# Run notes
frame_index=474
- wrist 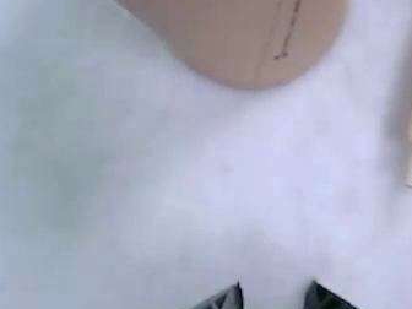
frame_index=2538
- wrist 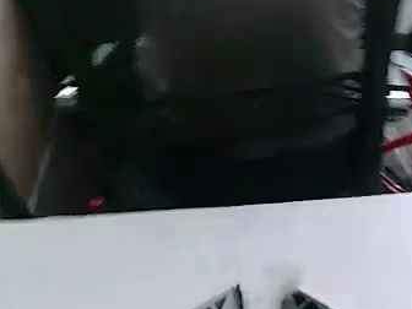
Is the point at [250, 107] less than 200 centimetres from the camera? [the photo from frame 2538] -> yes
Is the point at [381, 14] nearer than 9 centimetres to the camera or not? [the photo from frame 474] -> no
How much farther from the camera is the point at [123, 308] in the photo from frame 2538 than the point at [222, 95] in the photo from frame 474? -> 24.1 centimetres
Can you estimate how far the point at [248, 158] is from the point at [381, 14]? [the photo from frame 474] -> 5.5 centimetres
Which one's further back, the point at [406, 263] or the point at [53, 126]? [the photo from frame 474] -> the point at [53, 126]
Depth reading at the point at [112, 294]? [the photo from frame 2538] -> 41.5 centimetres
